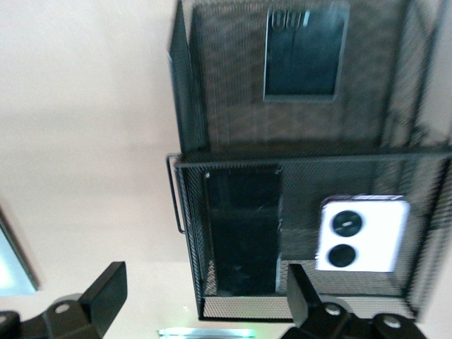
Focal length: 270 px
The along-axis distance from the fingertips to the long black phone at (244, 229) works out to twelve centimetres.
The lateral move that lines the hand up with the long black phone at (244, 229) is three centimetres to the right.
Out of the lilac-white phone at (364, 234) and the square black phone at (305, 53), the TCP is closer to the lilac-white phone.
